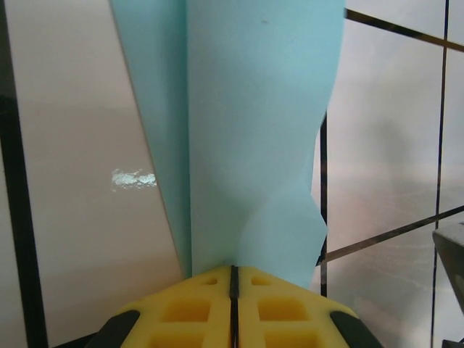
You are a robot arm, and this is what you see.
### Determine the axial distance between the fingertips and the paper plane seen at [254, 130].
About 0.9 inches

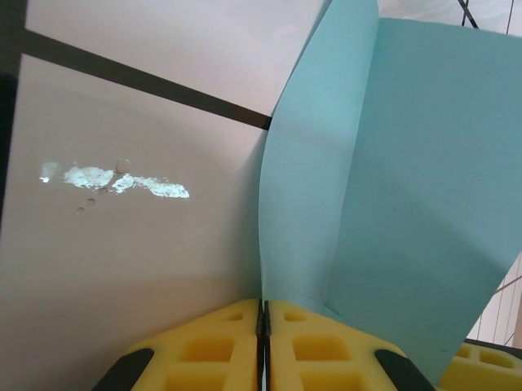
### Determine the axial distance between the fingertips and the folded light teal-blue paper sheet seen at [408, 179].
About 1.3 inches

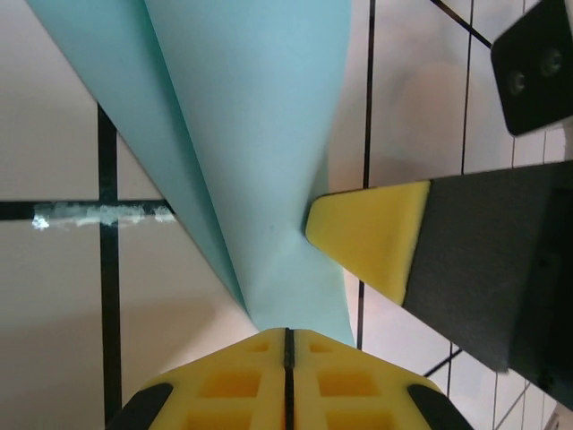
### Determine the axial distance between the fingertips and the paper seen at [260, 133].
About 1.4 inches

